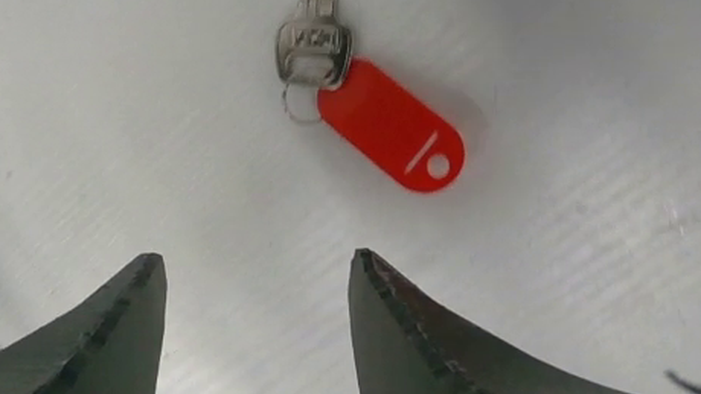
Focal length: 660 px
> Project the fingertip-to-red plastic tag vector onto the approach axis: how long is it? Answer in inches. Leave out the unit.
2.1
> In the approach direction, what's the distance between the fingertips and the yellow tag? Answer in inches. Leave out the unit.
Not in view.
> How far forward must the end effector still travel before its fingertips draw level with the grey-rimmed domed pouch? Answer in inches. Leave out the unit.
Not in this picture.
